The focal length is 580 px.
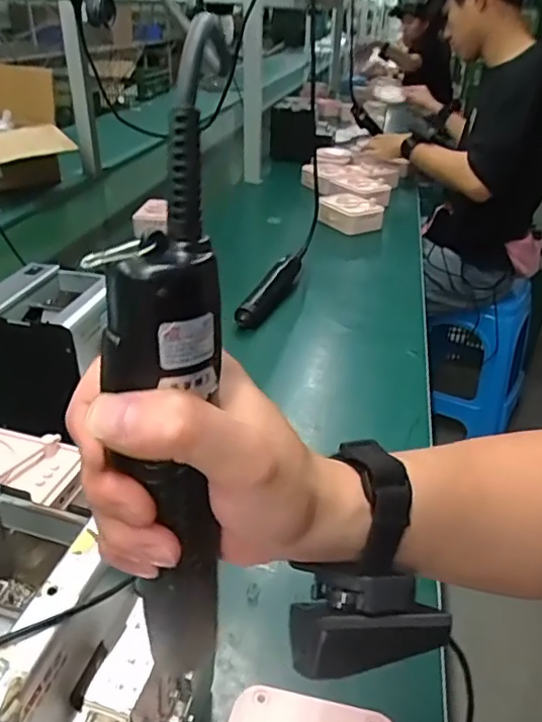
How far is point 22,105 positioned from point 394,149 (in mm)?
968

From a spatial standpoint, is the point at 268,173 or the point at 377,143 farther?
the point at 268,173

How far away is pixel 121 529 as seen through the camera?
22.2 cm

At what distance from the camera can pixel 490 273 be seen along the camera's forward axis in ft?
4.862

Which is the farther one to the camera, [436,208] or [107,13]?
[436,208]

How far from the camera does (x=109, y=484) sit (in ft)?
0.702

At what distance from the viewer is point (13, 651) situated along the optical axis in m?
0.263

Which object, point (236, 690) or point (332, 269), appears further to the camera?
point (332, 269)

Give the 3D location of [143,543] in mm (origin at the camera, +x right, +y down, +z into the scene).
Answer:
(-49, 70, 220)

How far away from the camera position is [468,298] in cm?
150.1

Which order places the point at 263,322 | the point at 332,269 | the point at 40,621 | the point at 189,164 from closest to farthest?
the point at 189,164 → the point at 40,621 → the point at 263,322 → the point at 332,269

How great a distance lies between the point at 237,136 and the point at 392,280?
1354 millimetres

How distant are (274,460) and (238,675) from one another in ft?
0.901

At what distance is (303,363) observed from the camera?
0.752 metres

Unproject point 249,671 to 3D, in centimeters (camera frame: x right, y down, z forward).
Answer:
(-1.5, 22.0, 40.9)

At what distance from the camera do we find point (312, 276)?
0.978 metres

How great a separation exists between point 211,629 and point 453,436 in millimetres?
1526

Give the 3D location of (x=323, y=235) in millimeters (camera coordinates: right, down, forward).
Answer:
(105, -254, 1161)

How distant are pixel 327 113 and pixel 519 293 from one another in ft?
3.976

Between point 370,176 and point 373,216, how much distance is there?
0.918 ft

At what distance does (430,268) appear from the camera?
147.4 cm

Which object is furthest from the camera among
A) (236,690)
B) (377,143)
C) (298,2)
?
(298,2)

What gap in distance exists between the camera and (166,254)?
0.619ft
